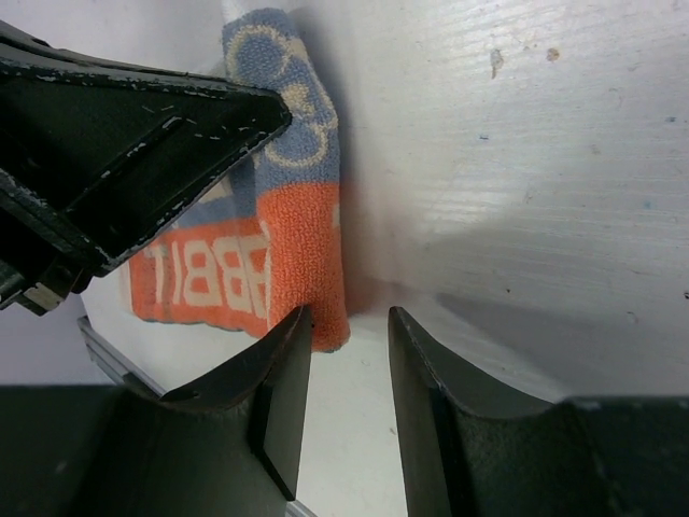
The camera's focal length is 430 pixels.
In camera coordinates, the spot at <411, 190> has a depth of 5.9 inches.
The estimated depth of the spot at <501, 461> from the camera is 1.9 inches.
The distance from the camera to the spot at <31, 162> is 5.0 inches.
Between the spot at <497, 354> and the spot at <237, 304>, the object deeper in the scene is the spot at <237, 304>.
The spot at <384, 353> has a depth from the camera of 7.4 inches.
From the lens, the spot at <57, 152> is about 5.1 inches away.
